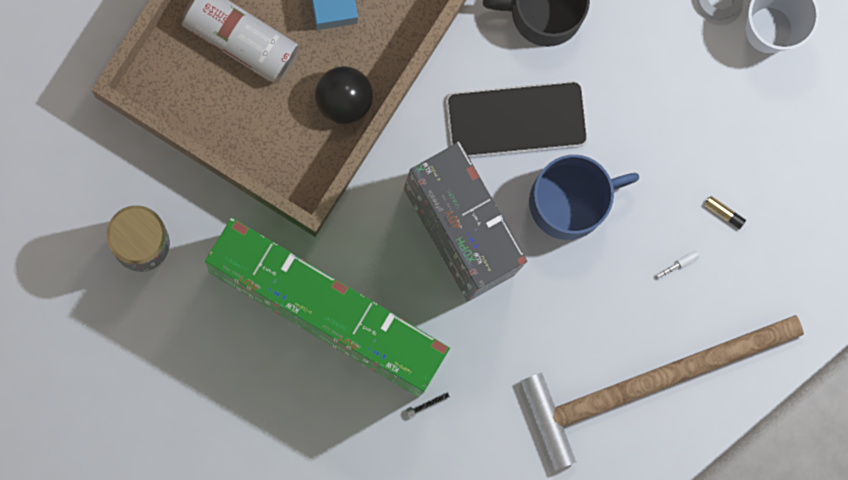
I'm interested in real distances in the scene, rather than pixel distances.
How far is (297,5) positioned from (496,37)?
0.234 meters

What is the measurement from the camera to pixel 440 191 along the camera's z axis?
347.6 cm

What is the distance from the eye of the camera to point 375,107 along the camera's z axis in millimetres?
3701

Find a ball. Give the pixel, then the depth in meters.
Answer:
(343,95), 3.634 meters

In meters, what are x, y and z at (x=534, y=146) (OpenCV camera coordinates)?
(0.128, -0.108, 3.699)

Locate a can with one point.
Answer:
[242, 37]

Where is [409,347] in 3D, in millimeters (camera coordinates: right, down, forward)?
(-16, 118, 3502)

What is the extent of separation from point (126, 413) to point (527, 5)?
66.1 cm

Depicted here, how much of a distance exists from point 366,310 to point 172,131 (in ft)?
1.046

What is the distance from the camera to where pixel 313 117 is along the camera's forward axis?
12.129 feet

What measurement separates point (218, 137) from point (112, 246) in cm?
21.4

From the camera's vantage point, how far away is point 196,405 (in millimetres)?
3667

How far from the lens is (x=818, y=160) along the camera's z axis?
371.8cm

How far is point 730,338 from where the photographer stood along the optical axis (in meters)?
3.697

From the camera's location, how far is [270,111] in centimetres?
369.5

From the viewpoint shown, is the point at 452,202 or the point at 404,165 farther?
the point at 404,165

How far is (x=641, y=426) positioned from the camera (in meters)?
3.685

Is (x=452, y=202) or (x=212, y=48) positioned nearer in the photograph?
(x=452, y=202)
